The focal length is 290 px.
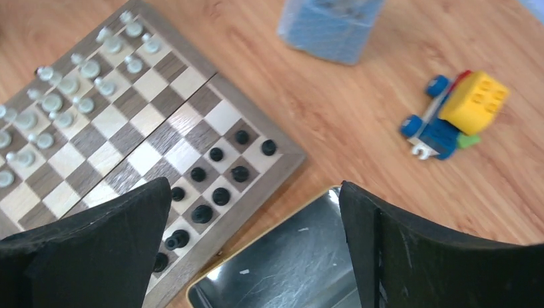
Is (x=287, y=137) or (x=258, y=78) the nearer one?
(x=287, y=137)

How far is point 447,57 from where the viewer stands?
38.1cm

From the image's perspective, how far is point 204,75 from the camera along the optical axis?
32.9 cm

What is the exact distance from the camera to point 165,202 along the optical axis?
13.4cm

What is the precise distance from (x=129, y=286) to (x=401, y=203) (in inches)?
12.74

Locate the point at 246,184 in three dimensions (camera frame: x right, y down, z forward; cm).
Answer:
(-2.8, 3.3, 31.4)

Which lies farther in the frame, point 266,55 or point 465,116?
point 266,55

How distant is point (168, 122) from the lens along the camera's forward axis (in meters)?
0.318

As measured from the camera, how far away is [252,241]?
32.2 cm

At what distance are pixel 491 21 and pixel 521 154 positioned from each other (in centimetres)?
18.5

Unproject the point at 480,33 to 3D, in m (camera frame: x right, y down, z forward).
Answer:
(0.283, -0.163, 0.390)

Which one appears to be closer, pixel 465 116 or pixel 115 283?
pixel 115 283

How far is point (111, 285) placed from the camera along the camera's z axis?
3.35 inches

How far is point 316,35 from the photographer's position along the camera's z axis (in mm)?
329

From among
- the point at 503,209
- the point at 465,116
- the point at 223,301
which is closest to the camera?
the point at 465,116

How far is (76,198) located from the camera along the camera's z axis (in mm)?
299

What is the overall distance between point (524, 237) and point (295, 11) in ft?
1.252

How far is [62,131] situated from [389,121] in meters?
0.385

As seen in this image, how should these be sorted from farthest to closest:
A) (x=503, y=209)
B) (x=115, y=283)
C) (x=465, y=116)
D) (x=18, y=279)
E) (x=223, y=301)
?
(x=503, y=209), (x=223, y=301), (x=465, y=116), (x=115, y=283), (x=18, y=279)

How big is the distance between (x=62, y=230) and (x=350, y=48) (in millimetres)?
330

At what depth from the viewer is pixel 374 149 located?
355 mm

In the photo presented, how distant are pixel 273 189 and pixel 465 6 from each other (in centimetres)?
36.8

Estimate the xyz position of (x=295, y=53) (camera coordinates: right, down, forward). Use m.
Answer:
(0.030, -0.130, 0.368)
